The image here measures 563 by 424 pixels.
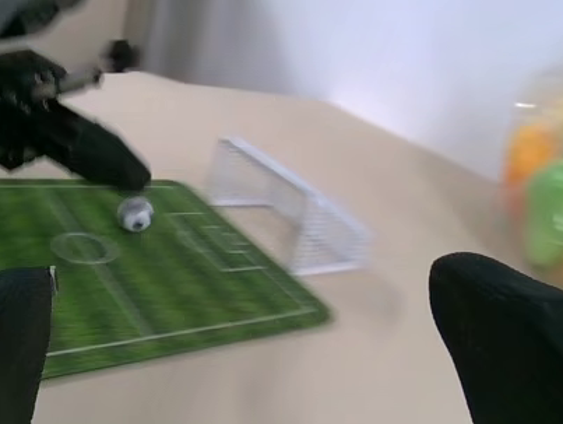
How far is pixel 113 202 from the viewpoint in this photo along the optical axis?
38.3 cm

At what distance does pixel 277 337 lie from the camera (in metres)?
0.290

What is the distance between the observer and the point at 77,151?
30.2 cm

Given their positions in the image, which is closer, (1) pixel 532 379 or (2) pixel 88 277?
(1) pixel 532 379

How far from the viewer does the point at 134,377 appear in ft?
0.749

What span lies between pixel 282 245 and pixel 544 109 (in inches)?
11.13

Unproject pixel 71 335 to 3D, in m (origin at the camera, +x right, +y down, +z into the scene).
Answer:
(-0.095, 0.056, 0.239)

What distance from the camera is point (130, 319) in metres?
0.264

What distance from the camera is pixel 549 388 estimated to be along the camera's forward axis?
70mm

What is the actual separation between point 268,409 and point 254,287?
10.5 cm

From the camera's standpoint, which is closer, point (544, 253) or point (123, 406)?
point (123, 406)

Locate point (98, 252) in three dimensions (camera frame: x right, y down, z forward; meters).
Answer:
(-0.107, 0.023, 0.313)

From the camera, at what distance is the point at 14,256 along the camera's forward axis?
0.282 metres

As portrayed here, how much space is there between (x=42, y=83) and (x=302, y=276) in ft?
0.647

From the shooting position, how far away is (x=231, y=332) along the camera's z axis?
280 mm

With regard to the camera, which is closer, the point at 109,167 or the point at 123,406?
the point at 123,406

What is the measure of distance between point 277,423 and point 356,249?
217 millimetres

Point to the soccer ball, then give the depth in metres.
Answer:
(136, 214), 0.349 metres
